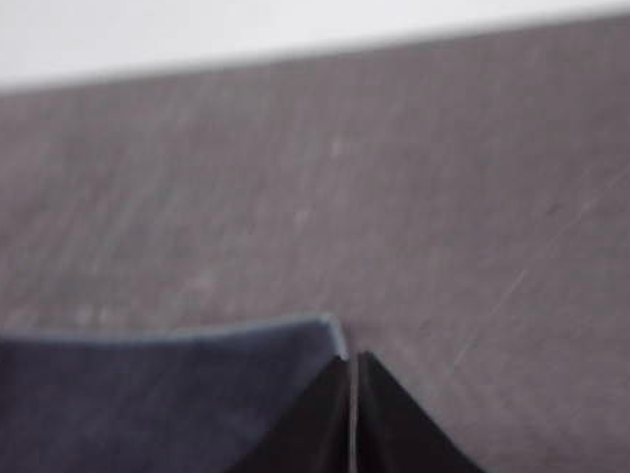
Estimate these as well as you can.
Find the distance between the cloth @ (124, 431) and the camera. A rough figure will do.
About 16 inches
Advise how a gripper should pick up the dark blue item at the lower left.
Pinch it gently at its upper right corner and lift slowly.
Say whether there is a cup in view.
No, there isn't.
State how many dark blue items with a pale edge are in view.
There is one dark blue item with a pale edge.
